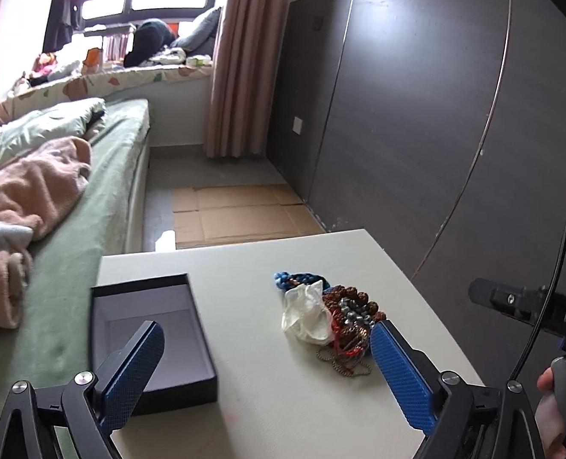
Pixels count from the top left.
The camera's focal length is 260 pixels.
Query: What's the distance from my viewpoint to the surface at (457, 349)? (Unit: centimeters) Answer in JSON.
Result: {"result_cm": 28.0}
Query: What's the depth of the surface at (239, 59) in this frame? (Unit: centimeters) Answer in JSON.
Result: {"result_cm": 132.6}
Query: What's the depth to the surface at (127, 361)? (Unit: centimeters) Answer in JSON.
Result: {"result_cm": 7.0}
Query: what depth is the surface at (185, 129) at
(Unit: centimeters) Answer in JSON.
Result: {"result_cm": 160.7}
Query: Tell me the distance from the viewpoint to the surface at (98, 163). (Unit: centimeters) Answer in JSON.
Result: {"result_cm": 54.5}
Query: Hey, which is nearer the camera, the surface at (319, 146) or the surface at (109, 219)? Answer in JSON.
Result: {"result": "surface at (109, 219)"}
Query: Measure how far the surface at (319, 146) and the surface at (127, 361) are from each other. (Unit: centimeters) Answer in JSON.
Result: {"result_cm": 127.6}
